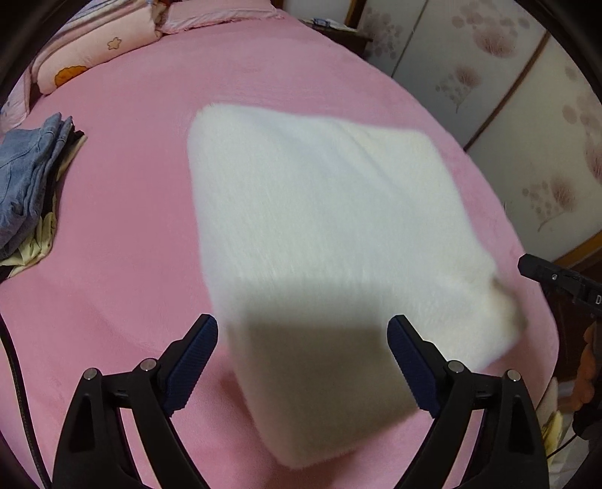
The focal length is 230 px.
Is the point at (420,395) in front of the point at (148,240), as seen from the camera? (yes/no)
yes
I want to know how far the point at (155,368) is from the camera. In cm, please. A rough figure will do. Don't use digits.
seven centimetres
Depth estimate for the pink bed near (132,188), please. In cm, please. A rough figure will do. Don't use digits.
twenty-two centimetres
